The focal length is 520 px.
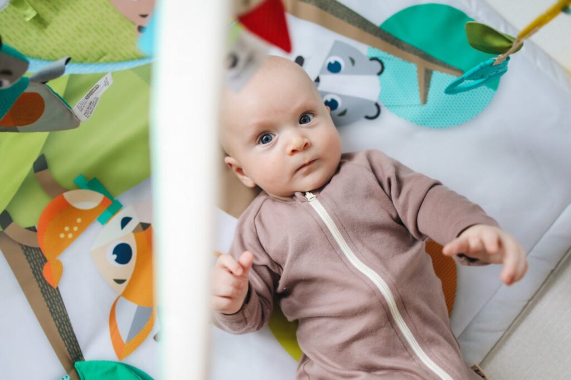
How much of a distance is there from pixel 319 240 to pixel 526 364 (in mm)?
387

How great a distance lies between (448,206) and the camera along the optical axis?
607 mm

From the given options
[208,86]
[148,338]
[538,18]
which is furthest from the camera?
[148,338]

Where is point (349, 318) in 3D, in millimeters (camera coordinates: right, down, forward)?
(84, 168, 681)

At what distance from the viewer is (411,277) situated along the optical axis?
2.27 ft

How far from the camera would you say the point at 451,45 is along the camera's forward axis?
33.7 inches

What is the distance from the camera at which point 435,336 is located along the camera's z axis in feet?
2.21

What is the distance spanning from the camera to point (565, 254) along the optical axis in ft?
2.65

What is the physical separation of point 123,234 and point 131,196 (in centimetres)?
6

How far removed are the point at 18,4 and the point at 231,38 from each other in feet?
2.14

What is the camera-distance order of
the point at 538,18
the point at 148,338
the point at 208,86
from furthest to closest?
1. the point at 148,338
2. the point at 538,18
3. the point at 208,86

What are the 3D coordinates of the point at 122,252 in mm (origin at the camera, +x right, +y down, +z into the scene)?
(-248, 94, 793)

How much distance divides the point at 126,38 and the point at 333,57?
1.13ft

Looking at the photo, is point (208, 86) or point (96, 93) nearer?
point (208, 86)

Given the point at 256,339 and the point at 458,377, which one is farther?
the point at 256,339

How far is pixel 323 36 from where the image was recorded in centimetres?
88

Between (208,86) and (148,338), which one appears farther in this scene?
(148,338)

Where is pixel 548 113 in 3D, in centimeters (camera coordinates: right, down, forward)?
(41, -12, 82)

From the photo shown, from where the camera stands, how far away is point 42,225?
782 millimetres

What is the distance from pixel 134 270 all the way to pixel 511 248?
21.1 inches

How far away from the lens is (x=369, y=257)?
0.68m

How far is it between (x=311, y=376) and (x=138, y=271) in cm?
30

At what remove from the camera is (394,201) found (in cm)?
70
